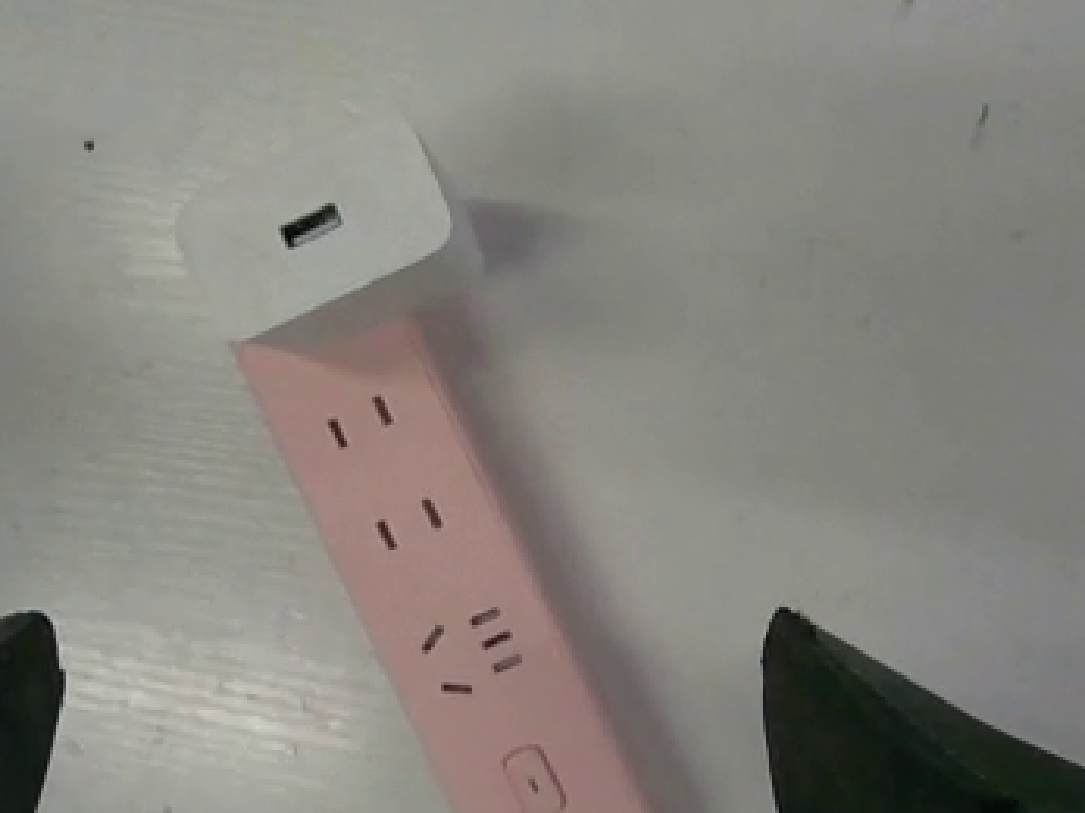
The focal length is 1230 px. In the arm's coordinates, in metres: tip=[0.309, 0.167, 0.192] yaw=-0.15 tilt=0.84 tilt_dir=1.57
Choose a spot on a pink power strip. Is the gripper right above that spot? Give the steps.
Pink power strip: at (473, 648)
Where the gripper would land: (546, 528)
Gap right in the picture ≈ -0.015 m
Gap up in the picture ≈ -0.029 m
Picture right, in the arm's axes = (cos(yaw), sin(yaw)) = (cos(-0.15), sin(-0.15)) = (0.989, -0.149)
Picture up, in the arm's axes = (-sin(yaw), cos(yaw)) = (0.149, 0.989)
Move = gap right × picture right + gap up × picture up = -0.015 × (0.989, -0.149) + (-0.029) × (0.149, 0.989) = (-0.019, -0.026) m
Target = tip + move = (0.309, 0.167) + (-0.019, -0.026) = (0.290, 0.141) m
Length of the move = √((-0.019)² + (-0.026)²) = 0.032 m
Lined up (within 0.02 m)? 0.032 ≥ 0.02, so no
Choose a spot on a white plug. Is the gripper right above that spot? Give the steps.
White plug: at (342, 236)
Where the gripper would land: (546, 528)
Gap right in the picture ≈ -0.033 m
Gap up in the picture ≈ 0.065 m
Picture right, in the arm's axes = (cos(yaw), sin(yaw)) = (cos(-0.15), sin(-0.15)) = (0.989, -0.149)
Picture up, in the arm's axes = (-sin(yaw), cos(yaw)) = (0.149, 0.989)
Move = gap right × picture right + gap up × picture up = -0.033 × (0.989, -0.149) + 0.065 × (0.149, 0.989) = (-0.023, 0.069) m
Target = tip + move = (0.309, 0.167) + (-0.023, 0.069) = (0.286, 0.236) m
Length of the move = √((-0.023)² + 0.069²) = 0.073 m
Lined up (within 0.02 m)? 0.073 ≥ 0.02, so no
